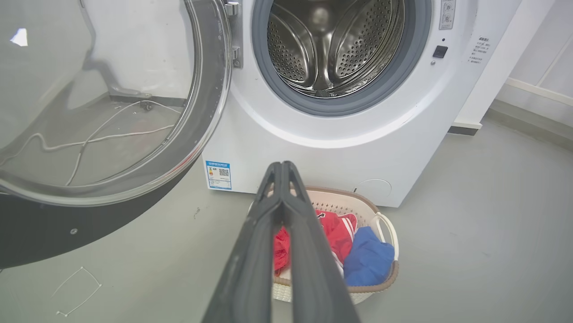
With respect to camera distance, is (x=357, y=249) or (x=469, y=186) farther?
(x=469, y=186)

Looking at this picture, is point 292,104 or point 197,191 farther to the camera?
point 197,191

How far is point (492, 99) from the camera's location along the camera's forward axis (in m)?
1.06

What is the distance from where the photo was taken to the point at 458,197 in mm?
802

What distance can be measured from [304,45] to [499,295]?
932 mm

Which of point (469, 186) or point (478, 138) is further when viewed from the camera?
point (478, 138)

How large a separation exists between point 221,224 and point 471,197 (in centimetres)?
90.3

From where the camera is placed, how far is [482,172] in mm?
928

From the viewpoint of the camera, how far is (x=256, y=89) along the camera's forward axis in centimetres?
50.4

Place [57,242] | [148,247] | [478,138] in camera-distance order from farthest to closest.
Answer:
[478,138], [148,247], [57,242]

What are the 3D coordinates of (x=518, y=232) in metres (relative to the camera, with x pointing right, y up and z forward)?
(0.780, -0.258, 0.688)

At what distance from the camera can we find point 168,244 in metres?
0.57

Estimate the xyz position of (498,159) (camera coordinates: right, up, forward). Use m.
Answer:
(1.047, -0.021, 1.030)

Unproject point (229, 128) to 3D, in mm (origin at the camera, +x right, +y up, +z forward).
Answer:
(-137, 66, 547)

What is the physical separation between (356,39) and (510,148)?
1094 mm

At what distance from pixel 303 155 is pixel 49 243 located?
0.49 m

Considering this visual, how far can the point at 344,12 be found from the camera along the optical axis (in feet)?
2.36

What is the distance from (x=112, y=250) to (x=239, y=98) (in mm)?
507

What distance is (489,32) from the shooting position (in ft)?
1.27

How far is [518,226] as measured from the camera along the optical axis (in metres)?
0.71

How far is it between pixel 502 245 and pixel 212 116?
35.97 inches

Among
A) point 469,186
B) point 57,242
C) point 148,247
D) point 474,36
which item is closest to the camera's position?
point 57,242

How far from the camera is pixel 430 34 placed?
41.7 centimetres
